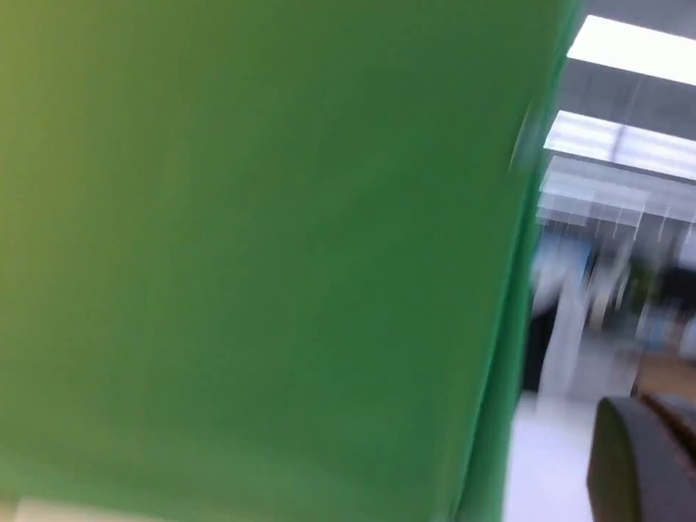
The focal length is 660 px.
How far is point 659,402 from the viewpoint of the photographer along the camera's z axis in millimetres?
110

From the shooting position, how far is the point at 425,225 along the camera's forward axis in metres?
0.307

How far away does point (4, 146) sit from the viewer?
0.307 meters

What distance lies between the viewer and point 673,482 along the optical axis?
0.086 metres

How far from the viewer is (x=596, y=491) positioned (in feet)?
0.374

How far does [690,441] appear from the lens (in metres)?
0.097
